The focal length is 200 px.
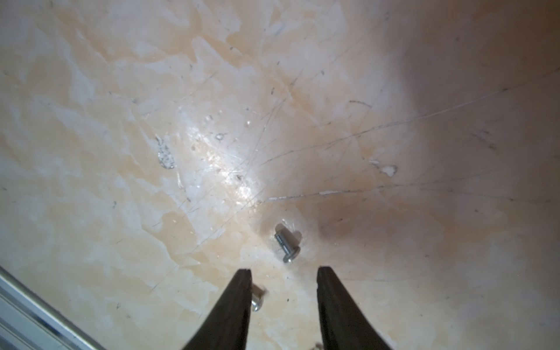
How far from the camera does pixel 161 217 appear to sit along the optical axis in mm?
119

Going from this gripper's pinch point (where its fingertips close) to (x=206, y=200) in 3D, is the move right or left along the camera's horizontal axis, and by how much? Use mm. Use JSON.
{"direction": "left", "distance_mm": 44}

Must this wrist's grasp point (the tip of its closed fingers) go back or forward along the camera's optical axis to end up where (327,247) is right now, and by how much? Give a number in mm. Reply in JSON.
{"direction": "forward", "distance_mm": 21}

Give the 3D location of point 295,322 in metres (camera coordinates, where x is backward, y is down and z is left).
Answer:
(-0.135, 0.096, -0.010)

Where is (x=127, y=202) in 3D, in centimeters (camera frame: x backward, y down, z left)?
(-11.8, 1.7, 9.3)

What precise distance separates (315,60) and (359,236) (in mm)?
90

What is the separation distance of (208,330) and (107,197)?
4.14 inches

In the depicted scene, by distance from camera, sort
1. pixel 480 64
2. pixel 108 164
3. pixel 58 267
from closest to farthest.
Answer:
pixel 480 64, pixel 108 164, pixel 58 267

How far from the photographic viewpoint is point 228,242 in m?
0.121

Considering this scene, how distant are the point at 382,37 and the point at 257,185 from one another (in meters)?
0.087

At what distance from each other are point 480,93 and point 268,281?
0.474ft

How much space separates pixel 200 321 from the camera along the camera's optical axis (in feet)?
0.465

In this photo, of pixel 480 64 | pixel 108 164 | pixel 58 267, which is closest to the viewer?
pixel 480 64

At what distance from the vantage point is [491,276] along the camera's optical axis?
114 millimetres

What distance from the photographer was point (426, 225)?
108 millimetres

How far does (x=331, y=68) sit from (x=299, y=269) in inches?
4.21

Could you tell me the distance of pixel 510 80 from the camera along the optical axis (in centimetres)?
8.6

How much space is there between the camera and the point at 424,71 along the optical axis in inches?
3.43

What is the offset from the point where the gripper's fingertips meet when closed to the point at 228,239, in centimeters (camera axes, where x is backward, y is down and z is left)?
(-2.5, -1.3, 3.3)

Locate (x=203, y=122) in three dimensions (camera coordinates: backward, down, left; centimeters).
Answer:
(-10.1, -2.4, 4.0)

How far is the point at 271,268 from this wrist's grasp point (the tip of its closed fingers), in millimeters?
30

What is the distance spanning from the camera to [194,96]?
98mm

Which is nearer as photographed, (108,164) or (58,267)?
(108,164)

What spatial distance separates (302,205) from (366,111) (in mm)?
55

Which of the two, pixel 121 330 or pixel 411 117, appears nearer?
pixel 411 117

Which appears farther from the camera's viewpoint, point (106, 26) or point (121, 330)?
point (121, 330)

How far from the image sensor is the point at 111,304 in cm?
14.3
